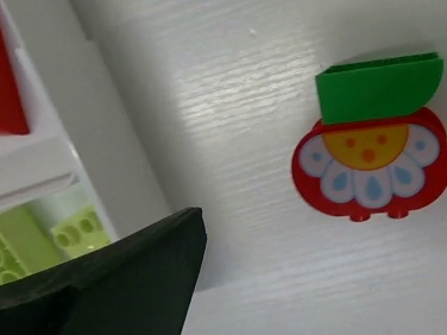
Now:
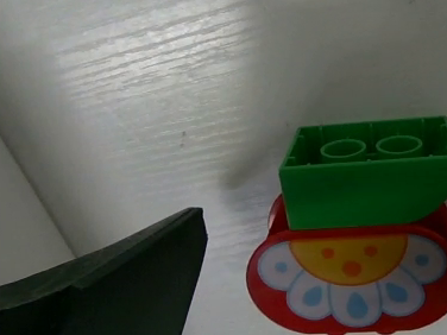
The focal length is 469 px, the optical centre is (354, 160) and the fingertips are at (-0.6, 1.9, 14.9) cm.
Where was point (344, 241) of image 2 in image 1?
[362, 132]
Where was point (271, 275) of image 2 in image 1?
[309, 163]
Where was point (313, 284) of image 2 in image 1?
[340, 170]
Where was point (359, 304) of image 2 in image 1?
[375, 187]
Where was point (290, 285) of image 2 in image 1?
[323, 172]
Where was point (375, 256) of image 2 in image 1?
[385, 143]
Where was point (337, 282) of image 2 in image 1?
[357, 167]
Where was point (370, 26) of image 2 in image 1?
out of view
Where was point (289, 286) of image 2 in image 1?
[322, 173]
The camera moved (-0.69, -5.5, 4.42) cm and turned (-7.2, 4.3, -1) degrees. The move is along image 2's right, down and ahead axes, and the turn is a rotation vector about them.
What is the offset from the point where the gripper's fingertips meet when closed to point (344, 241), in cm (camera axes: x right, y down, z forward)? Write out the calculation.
In image 1: (362, 132)
Lens distortion: small
Without the rotation = (362, 132) rotated by (7.2, -4.3, 1) degrees = (328, 72)
Disparity in y = 72 − 241 = -169 px
Pixels from centre = 72 − 160 = -88 px
Depth = (focal length × move down − pixels from centre × move ahead) ÷ disparity = (469 × (-5.5) − (-88) × 4.42) ÷ (-169) = (-2579.5 − (-388.96)) ÷ (-169) = -2190.54 ÷ (-169) = 13.0 cm
Right of the camera = (x − centre x) × depth ÷ focal length = (344 − 354) × 13.0 ÷ 469 = -0.3 cm
Down from the camera = (y − centre y) × depth ÷ focal length = (241 − 160) × 13.0 ÷ 469 = 2.2 cm
From the fingertips = (right, down, depth) − fingertips = (-0.3, 2.2, 13.0) − (-0.6, 1.9, 14.9) = (0.3, 0.3, -1.9) cm
Would the fingertips close on that exact spot? maybe
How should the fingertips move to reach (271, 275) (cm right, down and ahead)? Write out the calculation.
In image 1: (309, 163)
Lens distortion: small
Without the rotation = (309, 163) rotated by (7.2, -4.3, 1) degrees = (273, 102)
Disparity in y = 102 − 275 = -173 px
Pixels from centre = 102 − 160 = -58 px
Depth = (focal length × move down − pixels from centre × move ahead) ÷ disparity = (469 × (-5.5) − (-58) × 4.42) ÷ (-173) = (-2579.5 − (-256.36)) ÷ (-173) = -2323.14 ÷ (-173) = 13.4 cm
Right of the camera = (x − centre x) × depth ÷ focal length = (271 − 354) × 13.4 ÷ 469 = -2.4 cm
Down from the camera = (y − centre y) × depth ÷ focal length = (275 − 160) × 13.4 ÷ 469 = 3.3 cm
From the fingertips = (right, down, depth) − fingertips = (-2.4, 3.3, 13.4) − (-0.6, 1.9, 14.9) = (-1.8, 1.4, -1.5) cm
Would the fingertips close on that exact spot? yes
